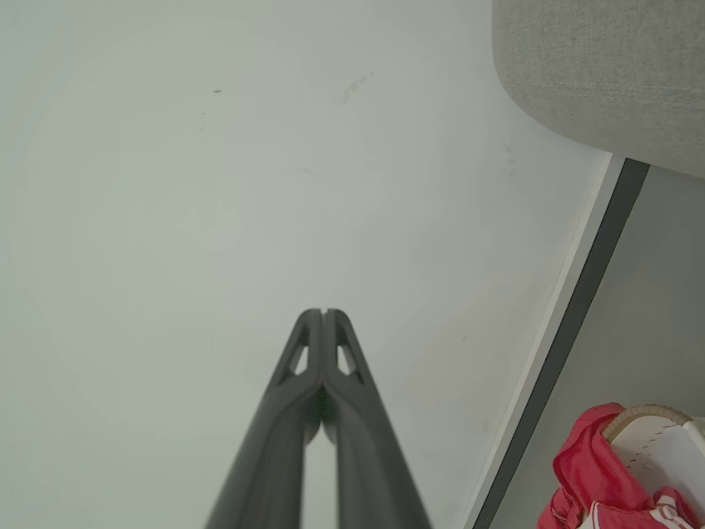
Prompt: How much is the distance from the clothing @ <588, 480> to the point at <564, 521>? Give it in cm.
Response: 8.3 centimetres.

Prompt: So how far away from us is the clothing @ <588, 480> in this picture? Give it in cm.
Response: 43.7 centimetres.

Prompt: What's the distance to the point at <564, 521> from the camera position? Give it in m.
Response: 0.475 metres.

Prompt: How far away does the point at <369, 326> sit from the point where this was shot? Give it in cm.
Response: 63.9 centimetres.

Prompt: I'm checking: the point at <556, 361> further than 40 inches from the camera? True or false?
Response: False.

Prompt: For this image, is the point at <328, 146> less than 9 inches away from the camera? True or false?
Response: False.

